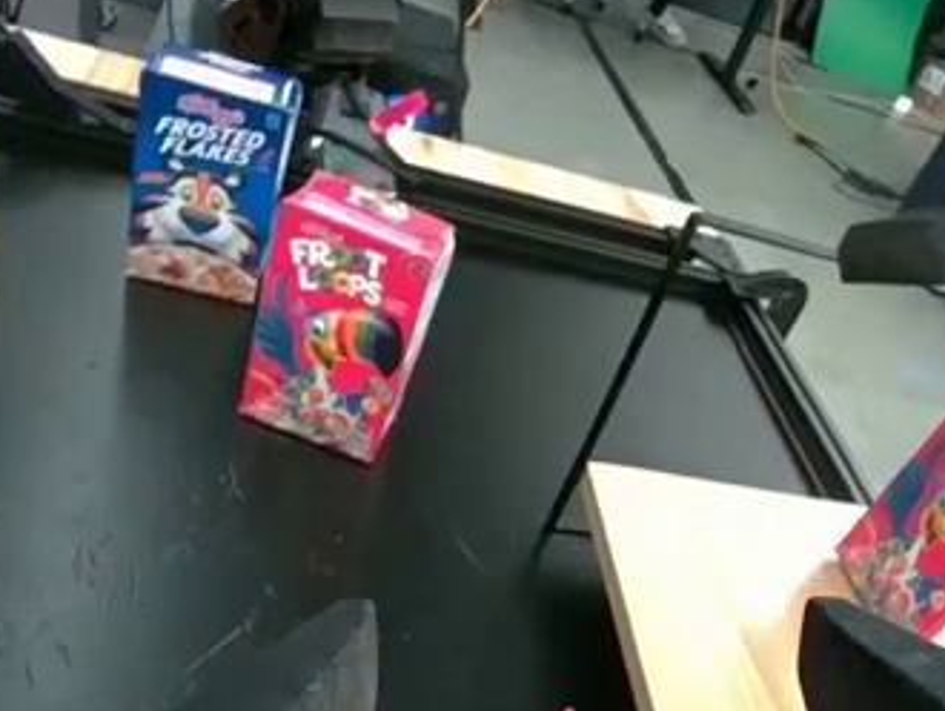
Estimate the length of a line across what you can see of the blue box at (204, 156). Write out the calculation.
Actual span ≈ 12.8 cm
Endpoints: (175, 284), (228, 58)
Span in pixels = sqrt((228 - 175)^2 + (284 - 58)^2) = 232 px
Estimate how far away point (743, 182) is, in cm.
352.8
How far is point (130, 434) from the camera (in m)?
0.439
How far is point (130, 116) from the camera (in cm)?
62.9
